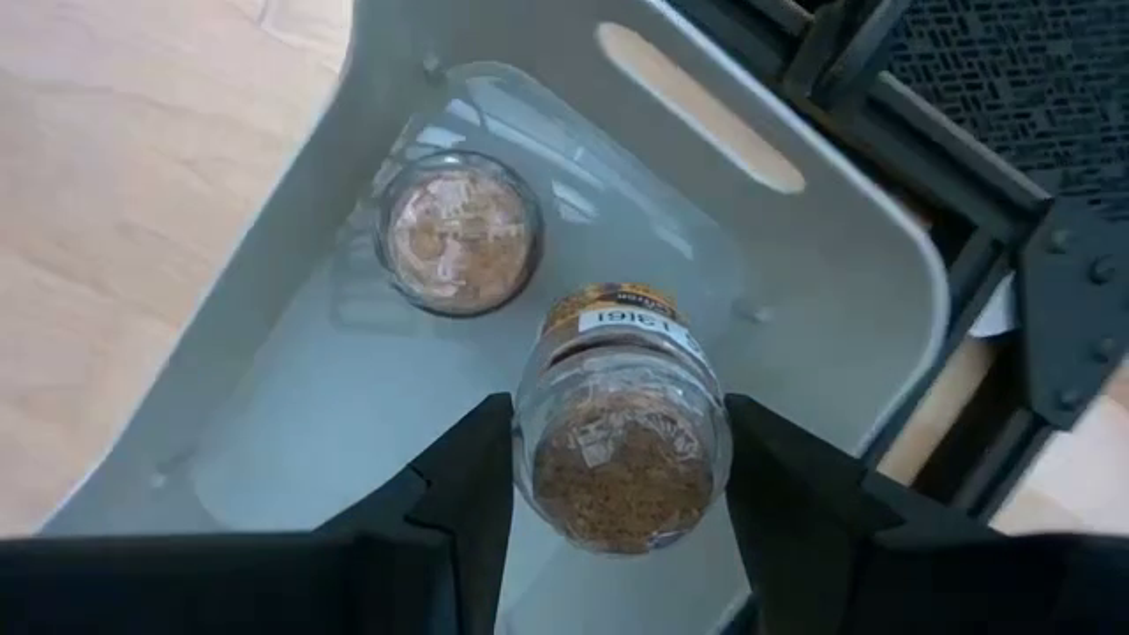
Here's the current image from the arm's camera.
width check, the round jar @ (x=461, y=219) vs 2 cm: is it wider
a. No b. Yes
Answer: b.
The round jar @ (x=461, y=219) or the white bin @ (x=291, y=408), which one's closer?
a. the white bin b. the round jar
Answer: b.
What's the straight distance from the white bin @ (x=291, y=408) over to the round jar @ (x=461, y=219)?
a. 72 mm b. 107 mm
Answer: b.
